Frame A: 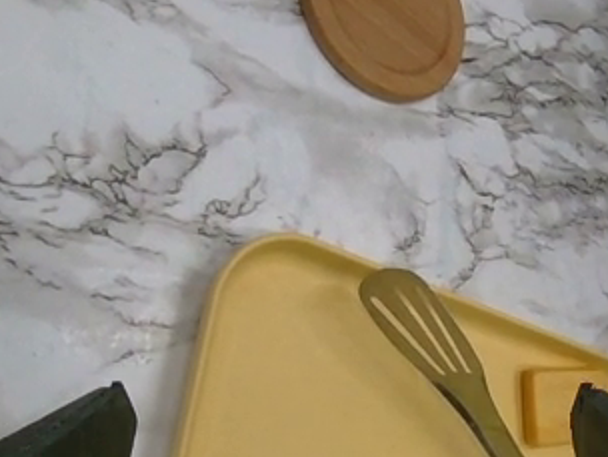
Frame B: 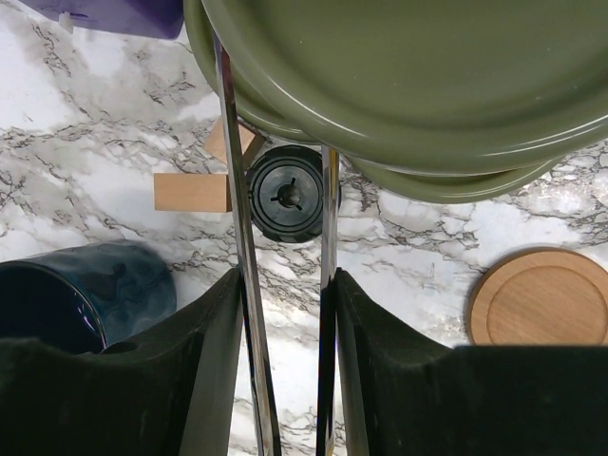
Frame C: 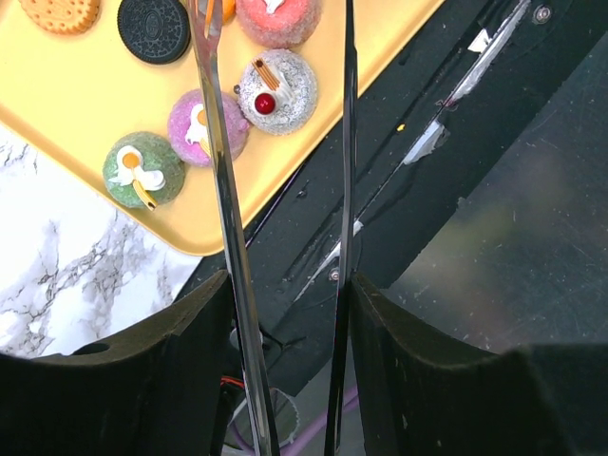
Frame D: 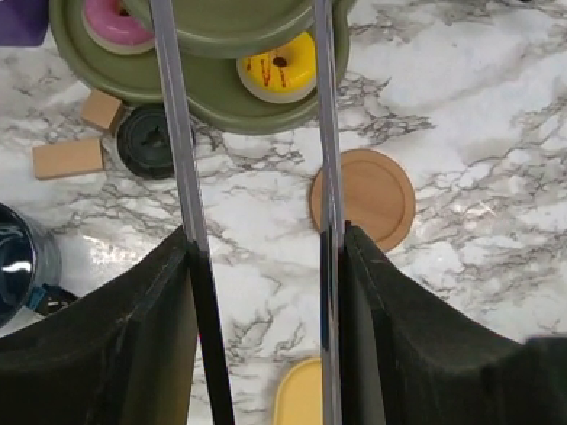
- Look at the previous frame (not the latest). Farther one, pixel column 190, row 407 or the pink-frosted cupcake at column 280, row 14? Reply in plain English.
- The pink-frosted cupcake at column 280, row 14, by depth.
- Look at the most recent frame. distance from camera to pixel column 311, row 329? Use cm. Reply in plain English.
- Its depth is about 46.1 cm.
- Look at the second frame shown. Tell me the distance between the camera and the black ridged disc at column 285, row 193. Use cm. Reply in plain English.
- Estimated at 21.8 cm.
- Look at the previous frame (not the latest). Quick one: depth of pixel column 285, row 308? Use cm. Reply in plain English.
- 33.6 cm from the camera.
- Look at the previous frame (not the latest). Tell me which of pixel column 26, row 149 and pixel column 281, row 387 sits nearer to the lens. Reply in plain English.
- Pixel column 26, row 149 is the nearer one.
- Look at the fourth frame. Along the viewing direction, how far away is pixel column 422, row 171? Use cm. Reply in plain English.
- It's about 48.9 cm away.
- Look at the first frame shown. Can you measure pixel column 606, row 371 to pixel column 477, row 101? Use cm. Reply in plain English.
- Close to 15.2 cm.
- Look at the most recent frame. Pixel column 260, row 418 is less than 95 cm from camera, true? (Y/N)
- Y
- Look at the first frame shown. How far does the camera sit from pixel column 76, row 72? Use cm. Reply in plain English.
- Close to 28.6 cm.
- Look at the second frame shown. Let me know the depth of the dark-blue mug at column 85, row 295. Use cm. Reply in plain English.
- 18.3 cm or so.
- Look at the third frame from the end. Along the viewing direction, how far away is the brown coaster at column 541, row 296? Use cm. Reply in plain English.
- It's about 22.6 cm away.
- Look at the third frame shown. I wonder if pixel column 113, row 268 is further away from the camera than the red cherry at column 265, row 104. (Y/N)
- Y
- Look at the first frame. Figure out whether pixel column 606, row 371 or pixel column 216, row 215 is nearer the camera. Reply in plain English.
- Pixel column 216, row 215 sits closer.
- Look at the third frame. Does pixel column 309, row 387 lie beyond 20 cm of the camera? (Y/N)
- Y
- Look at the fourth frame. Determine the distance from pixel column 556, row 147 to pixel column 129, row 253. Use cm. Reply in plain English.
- Just about 38.5 cm.
